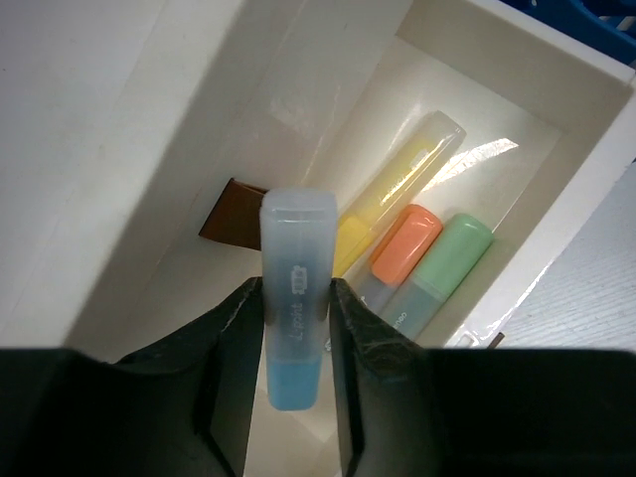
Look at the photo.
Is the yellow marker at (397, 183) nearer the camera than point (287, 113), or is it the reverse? It looks like point (287, 113) is nearer.
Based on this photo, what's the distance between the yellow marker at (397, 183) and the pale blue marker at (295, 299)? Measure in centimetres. Looks like 12.2 cm.
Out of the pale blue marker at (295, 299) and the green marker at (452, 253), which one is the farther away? That would be the green marker.
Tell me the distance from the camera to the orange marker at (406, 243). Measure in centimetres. Close to 21.3 cm.
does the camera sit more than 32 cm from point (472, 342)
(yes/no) No
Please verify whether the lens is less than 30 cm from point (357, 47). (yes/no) Yes
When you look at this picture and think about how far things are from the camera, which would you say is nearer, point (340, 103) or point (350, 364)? It looks like point (350, 364) is nearer.
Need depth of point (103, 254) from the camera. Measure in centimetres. 9.0 cm from the camera.
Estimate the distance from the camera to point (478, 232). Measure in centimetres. Around 20.4 cm.
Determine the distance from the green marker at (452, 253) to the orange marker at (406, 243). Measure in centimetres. approx 2.4 cm
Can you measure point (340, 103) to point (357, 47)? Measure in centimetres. Around 2.2 cm, point to point.
